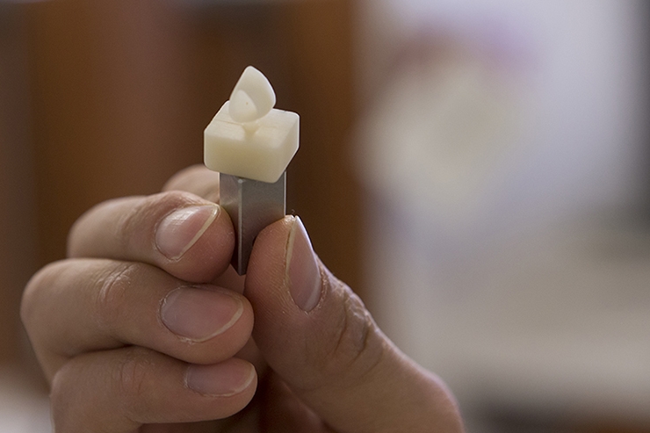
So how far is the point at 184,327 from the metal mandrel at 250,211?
around 2.3 cm

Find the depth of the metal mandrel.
around 19.4 cm

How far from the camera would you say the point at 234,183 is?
around 19.1 cm

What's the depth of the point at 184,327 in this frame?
around 19.6 cm

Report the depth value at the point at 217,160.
around 18.9 cm

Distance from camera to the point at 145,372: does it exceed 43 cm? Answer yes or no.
no

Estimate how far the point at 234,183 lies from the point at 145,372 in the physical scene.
around 3.9 cm

